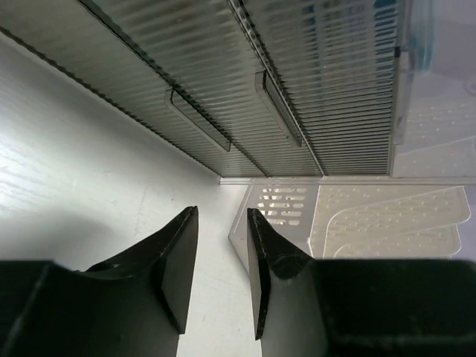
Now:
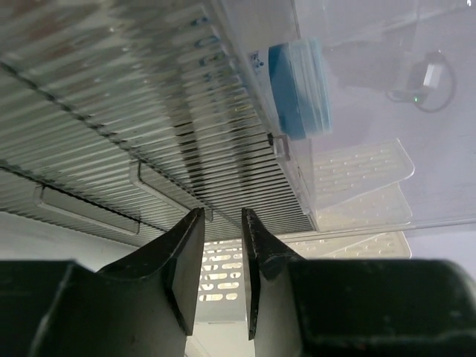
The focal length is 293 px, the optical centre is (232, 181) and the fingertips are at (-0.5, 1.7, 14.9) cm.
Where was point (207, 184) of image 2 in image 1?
[314, 107]
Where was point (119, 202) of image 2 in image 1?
[223, 120]
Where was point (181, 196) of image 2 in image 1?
[287, 117]
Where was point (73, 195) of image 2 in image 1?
[190, 103]
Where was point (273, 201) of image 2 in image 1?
[364, 136]
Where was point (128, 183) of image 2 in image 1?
[244, 95]
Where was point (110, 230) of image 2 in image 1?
[208, 144]
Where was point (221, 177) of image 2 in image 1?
[329, 101]
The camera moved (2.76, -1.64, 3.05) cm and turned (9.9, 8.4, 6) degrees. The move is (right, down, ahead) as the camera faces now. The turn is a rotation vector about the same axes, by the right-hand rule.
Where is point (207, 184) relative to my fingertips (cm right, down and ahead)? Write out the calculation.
Same point in image 1: (314, 107)
Lens distortion: small
With the camera's turn undone = (314, 107) rotated by (-9.9, -8.4, -6) degrees = (262, 155)
Parallax in x = 262 - 207 = 55 px
Pixels from centre = 262 - 232 = 30 px
Depth = (focal length × move right - pixels from centre × move ahead) / parallax = (293 × 2.76 - 30 × 3.05) / 55 = (808.68 - 91.5) / 55 = 717.18 / 55 = 13.0 cm
Right of the camera = (x - centre x) × depth / focal length = (207 - 232) × 13.0 / 293 = -1.1 cm
Down from the camera = (y - centre y) × depth / focal length = (184 - 181) × 13.0 / 293 = 0.1 cm
From the fingertips = (right, down, depth) - fingertips = (-1.1, 0.1, 13.0) - (-0.5, 1.7, 14.9) = (-0.6, -1.6, -1.9) cm
Between the fingers? no
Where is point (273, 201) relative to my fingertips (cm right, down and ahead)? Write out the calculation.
Same point in image 1: (364, 136)
Lens distortion: small
With the camera's turn undone = (364, 136) rotated by (-9.9, -8.4, -6) degrees = (311, 177)
Parallax in x = 311 - 273 = 38 px
Pixels from centre = 311 - 232 = 79 px
Depth = (focal length × move right - pixels from centre × move ahead) / parallax = (293 × 2.76 - 79 × 3.05) / 38 = (808.68 - 240.95) / 38 = 567.73 / 38 = 14.9 cm
Right of the camera = (x - centre x) × depth / focal length = (273 - 232) × 14.9 / 293 = 2.1 cm
Down from the camera = (y - centre y) × depth / focal length = (201 - 181) × 14.9 / 293 = 1.0 cm
From the fingertips = (right, down, depth) - fingertips = (2.1, 1.0, 14.9) - (-0.5, 1.7, 14.9) = (2.6, -0.7, 0.0) cm
Between the fingers? maybe
